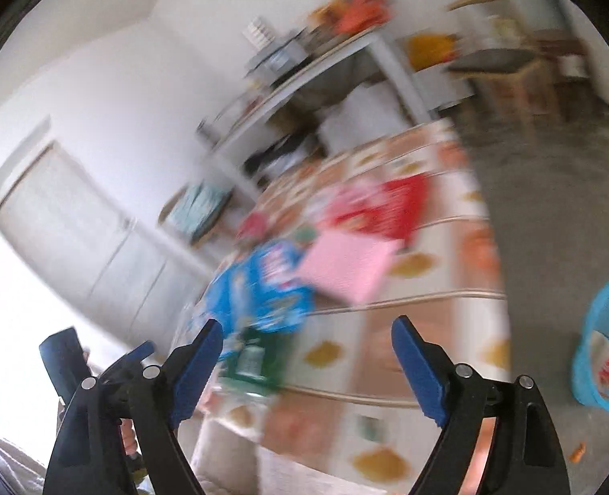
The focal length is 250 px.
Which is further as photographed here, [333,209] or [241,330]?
[333,209]

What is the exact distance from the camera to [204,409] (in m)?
0.295

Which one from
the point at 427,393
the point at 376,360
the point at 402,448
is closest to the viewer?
the point at 427,393

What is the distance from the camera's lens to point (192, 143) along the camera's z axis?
6.033 ft

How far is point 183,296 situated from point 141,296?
0.364 metres

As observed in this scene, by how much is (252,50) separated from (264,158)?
1467mm

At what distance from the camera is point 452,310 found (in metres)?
0.181

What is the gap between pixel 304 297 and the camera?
285 mm

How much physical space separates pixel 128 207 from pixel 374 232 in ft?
5.954

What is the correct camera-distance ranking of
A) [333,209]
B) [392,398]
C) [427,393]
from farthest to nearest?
1. [333,209]
2. [392,398]
3. [427,393]

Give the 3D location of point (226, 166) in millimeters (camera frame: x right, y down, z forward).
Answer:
(-480, -502, 1409)

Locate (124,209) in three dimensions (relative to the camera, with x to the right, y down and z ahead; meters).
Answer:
(-1.349, -0.299, 1.475)

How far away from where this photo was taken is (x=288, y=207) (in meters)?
0.581

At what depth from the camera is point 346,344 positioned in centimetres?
23.4

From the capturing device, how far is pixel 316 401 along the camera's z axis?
20.6 cm

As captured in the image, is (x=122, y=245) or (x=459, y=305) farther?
(x=122, y=245)

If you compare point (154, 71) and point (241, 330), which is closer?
point (241, 330)

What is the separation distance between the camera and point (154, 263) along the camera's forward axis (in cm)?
168.4

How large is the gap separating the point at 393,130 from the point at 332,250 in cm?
136.7

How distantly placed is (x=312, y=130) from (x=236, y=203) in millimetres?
718

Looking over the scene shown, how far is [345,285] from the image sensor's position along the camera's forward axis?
0.256 meters

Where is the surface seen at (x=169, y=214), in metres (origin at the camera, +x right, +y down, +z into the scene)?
(-0.954, -0.244, 1.547)

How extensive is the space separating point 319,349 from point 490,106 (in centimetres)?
153.9
